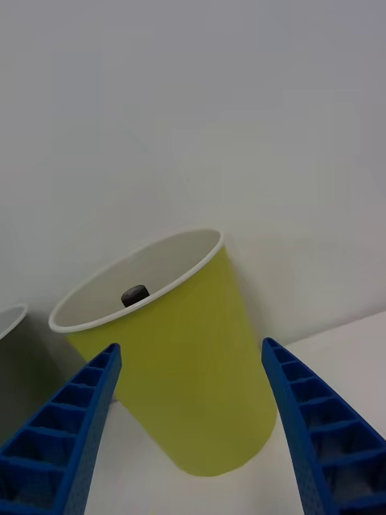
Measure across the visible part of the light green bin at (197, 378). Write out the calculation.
Real size ≈ 28.2 cm
Opposite edges: (118, 261), (273, 430)
Size in the image = √((273 − 118)² + (430 − 261)²) = 229 px
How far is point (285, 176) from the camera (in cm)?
39.2
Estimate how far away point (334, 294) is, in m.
0.455
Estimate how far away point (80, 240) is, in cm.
43.8
